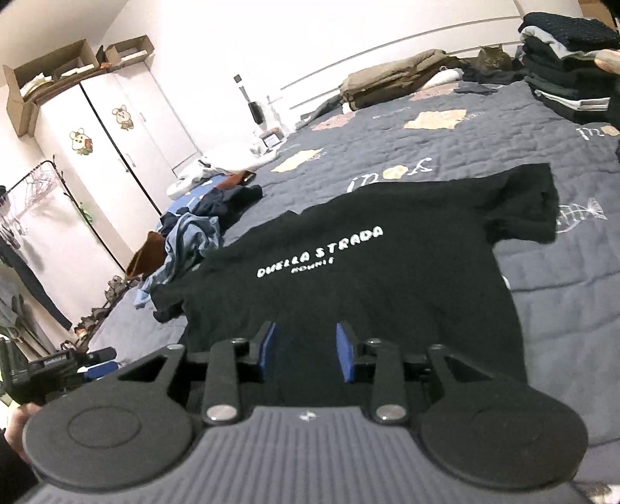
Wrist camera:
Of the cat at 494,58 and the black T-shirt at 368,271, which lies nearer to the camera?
That's the black T-shirt.
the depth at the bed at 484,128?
That's 57.1 cm.
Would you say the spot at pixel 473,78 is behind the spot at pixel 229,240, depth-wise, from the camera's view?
yes
